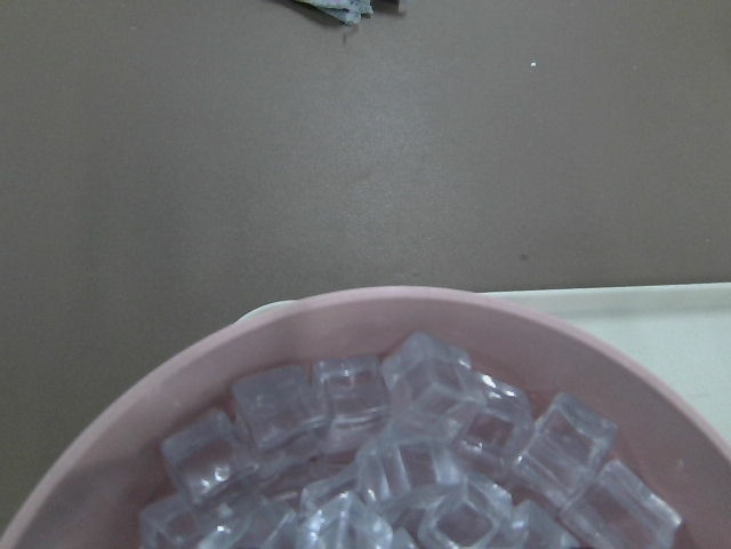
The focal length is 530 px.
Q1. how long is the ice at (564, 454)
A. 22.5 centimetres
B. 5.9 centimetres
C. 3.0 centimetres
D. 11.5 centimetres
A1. C.

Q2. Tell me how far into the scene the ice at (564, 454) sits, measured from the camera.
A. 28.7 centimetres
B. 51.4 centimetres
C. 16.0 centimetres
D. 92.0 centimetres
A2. C.

